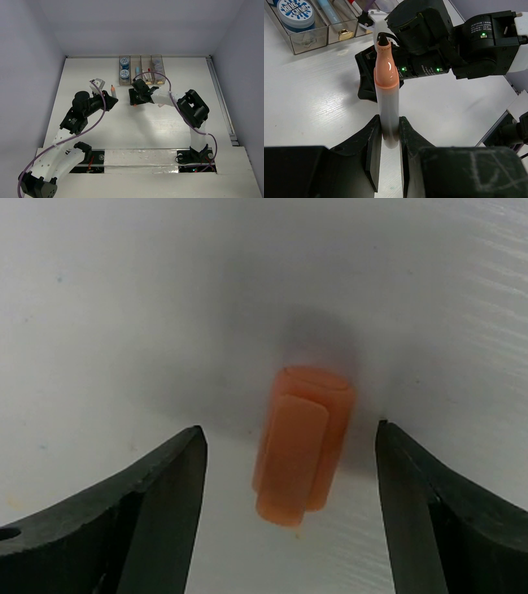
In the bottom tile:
With respect to the gripper tips, the lateral displacement of the short orange cap at column 303, row 443 is 0.4cm to the right.
